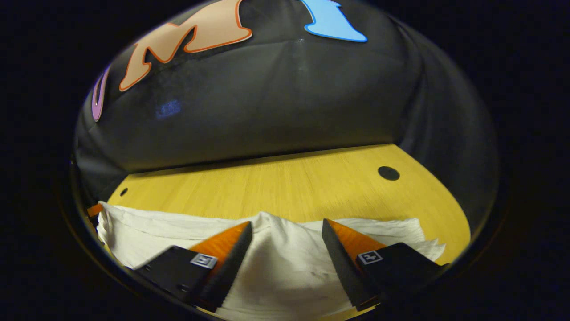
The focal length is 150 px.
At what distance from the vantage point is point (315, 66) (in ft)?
0.69

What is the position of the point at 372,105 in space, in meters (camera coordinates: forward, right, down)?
(0.274, 0.209, -0.160)

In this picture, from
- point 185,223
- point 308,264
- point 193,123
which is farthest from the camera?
point 193,123

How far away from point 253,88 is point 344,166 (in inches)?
10.51

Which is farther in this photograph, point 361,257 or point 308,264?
point 308,264

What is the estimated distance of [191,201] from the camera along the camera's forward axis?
23.5 cm

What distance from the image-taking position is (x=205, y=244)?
0.278 feet

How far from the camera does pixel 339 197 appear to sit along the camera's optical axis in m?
0.23

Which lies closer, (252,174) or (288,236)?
(288,236)

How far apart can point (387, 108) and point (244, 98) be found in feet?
1.15

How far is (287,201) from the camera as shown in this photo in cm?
23.7

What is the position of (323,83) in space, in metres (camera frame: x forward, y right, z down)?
(0.235, 0.075, -0.181)

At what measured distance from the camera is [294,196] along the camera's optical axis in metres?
0.24

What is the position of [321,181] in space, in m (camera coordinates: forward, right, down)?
(0.275, 0.070, 0.039)

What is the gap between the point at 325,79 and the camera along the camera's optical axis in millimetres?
229

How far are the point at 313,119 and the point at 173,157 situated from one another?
0.37 metres

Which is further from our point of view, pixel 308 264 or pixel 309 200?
pixel 309 200

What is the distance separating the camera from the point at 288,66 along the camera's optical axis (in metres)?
0.21

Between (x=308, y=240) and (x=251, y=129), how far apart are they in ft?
0.83

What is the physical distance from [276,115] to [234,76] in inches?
4.92

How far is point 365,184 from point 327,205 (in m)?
0.10

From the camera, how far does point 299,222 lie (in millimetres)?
195

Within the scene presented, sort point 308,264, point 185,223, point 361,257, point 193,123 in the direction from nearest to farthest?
1. point 361,257
2. point 308,264
3. point 185,223
4. point 193,123
